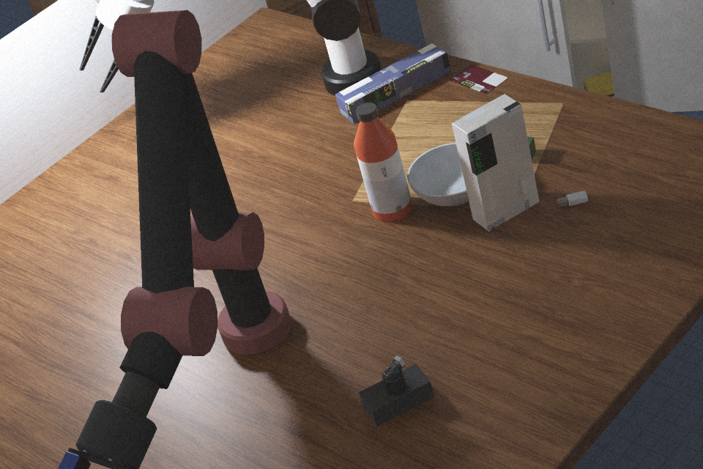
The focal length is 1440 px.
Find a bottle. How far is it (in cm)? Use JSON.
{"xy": [381, 166], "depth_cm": 208.6}
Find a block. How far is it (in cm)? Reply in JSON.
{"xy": [399, 404], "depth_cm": 182.3}
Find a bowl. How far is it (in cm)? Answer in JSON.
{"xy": [439, 176], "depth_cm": 219.3}
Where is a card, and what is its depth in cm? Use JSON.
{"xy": [478, 79], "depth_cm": 239.1}
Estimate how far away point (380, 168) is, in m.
2.088
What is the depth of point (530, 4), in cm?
318.2
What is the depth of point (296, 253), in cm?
214.1
